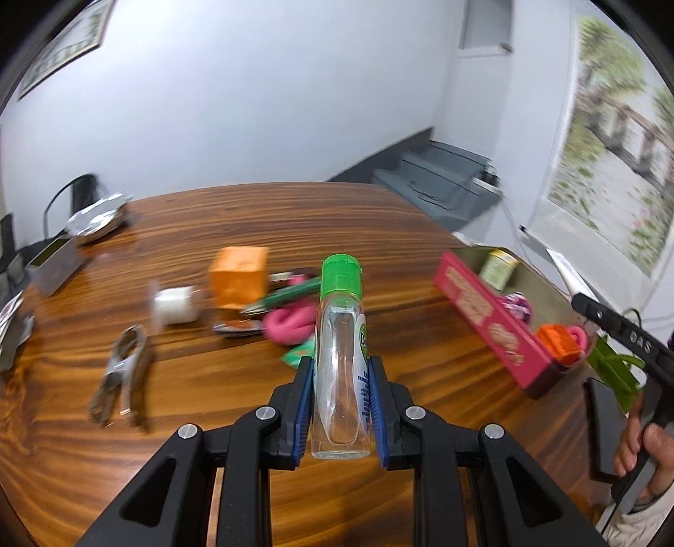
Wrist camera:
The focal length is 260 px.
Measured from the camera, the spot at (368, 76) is 1.51 m away.
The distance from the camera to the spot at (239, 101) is 1.41 m.
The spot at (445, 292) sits 0.36 m from the camera.
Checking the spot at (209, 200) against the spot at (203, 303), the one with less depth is the spot at (203, 303).
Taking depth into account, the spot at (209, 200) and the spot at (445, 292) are 0.57 m apart.
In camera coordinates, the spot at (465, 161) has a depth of 1.55 m.
